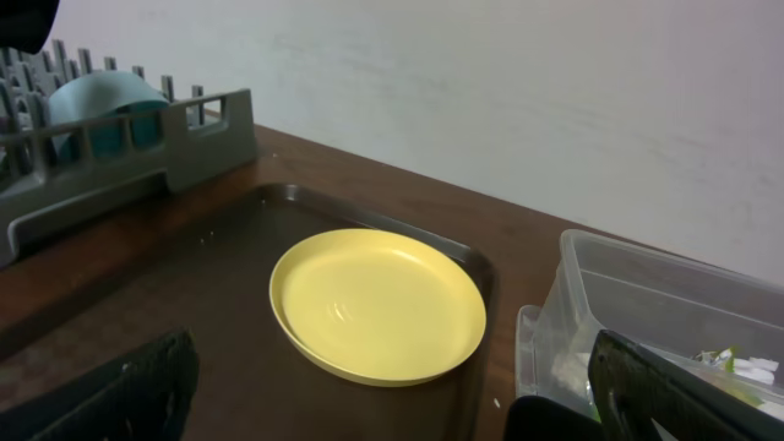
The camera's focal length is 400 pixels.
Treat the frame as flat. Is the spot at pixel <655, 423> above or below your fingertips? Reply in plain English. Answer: The spot at pixel <655, 423> appears below the fingertips in the frame.
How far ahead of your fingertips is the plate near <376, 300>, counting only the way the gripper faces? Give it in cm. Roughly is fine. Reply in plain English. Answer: The forward distance from the fingertips along the gripper's axis to the plate near <376, 300> is 22 cm.
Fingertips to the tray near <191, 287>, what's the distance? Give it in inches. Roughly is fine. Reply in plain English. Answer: The distance separating the tray near <191, 287> from the fingertips is 11 in.
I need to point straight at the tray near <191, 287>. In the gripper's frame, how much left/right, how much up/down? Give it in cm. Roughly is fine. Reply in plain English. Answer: In gripper coordinates, pointing the fingers straight at the tray near <191, 287> calls for a shift of 17 cm to the left and 12 cm down.
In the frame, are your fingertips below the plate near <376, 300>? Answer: Yes.
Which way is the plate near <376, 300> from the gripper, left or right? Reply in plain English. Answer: Aligning the TCP with the plate near <376, 300> requires a shift to the left.
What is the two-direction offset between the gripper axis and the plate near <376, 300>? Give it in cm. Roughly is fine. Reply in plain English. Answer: To line the gripper up with the plate near <376, 300> in its own frame, it should move 1 cm to the left and 14 cm down.
